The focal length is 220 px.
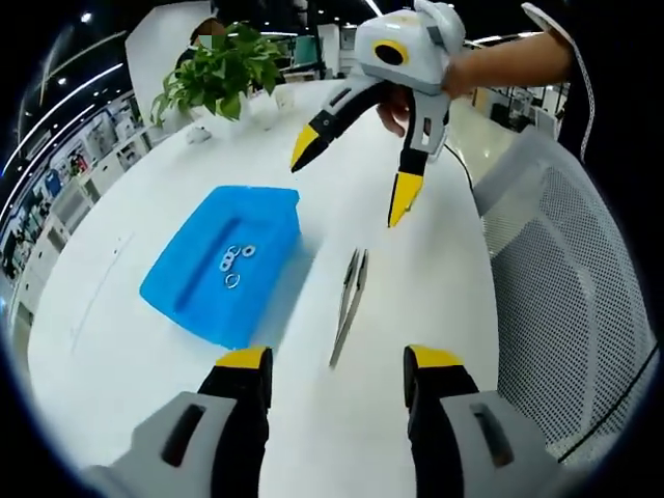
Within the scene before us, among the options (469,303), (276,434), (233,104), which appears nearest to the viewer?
(276,434)

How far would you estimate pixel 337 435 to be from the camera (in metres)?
0.123

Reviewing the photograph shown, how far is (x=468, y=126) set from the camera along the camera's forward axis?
2.600m

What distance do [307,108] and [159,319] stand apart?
74.8 centimetres

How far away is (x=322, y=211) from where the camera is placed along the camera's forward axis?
280 millimetres

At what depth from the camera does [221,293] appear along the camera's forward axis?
8.05 inches

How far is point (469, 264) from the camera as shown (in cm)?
21.6

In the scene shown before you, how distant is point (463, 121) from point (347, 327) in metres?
3.957

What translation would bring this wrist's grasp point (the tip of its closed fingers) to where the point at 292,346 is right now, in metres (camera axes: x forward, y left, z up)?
(0.057, 0.042, -0.024)

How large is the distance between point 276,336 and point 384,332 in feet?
0.311

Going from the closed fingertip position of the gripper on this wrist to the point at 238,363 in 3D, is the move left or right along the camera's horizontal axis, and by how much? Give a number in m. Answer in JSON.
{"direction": "left", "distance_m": 0.050}

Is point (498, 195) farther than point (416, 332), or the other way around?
point (498, 195)

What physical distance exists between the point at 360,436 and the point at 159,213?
0.460 metres

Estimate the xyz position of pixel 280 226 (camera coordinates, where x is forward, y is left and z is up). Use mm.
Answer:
(198, 52, 21)

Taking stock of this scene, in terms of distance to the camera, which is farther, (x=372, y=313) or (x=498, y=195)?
(x=498, y=195)

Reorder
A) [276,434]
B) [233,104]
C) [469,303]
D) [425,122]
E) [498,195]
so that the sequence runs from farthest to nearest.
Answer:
1. [233,104]
2. [498,195]
3. [469,303]
4. [425,122]
5. [276,434]

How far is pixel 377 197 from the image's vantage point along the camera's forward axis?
0.294 meters

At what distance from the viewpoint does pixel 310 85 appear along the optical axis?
1104mm

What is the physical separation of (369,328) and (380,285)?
0.147 feet

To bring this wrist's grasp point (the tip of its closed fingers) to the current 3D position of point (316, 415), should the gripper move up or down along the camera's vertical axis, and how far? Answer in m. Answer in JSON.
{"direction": "down", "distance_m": 0.070}

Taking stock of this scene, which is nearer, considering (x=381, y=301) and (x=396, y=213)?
(x=396, y=213)

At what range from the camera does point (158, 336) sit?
0.558 ft

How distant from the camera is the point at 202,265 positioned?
0.225 m

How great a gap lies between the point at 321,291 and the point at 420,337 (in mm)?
103

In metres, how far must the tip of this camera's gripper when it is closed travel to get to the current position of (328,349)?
0.061

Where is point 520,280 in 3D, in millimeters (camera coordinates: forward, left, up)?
(215, -246, -41)

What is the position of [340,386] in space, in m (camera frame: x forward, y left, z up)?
(0.149, -0.003, -0.108)
